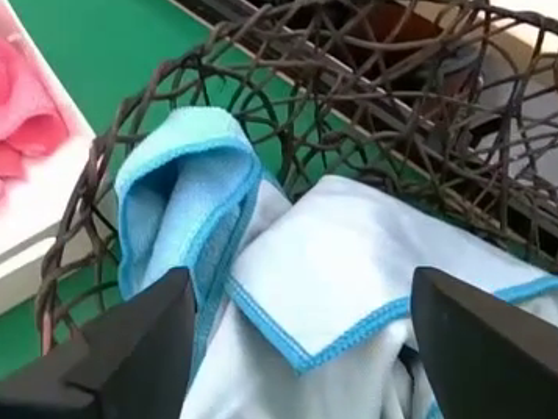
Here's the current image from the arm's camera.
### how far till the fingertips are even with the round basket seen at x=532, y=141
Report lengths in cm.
19.5 cm along the approach axis.

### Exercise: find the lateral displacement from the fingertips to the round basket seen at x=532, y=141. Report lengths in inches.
6.0 in right.

